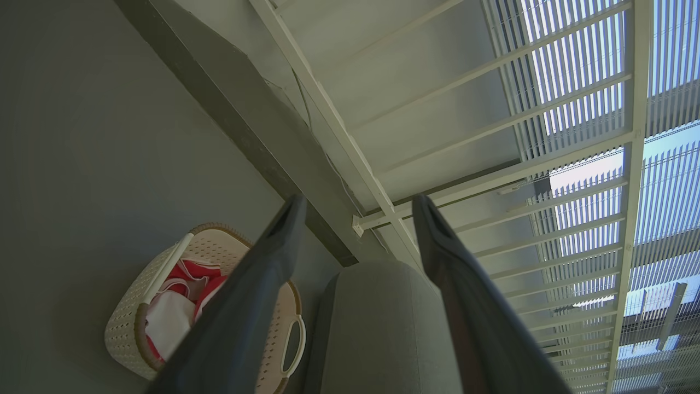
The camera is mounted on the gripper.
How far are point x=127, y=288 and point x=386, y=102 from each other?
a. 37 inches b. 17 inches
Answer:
a
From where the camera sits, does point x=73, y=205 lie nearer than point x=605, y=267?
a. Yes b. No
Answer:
a
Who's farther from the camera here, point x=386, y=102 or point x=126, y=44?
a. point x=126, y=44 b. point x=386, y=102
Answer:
b
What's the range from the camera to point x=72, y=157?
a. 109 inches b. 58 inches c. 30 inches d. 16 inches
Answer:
d
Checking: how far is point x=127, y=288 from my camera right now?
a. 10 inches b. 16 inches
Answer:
b
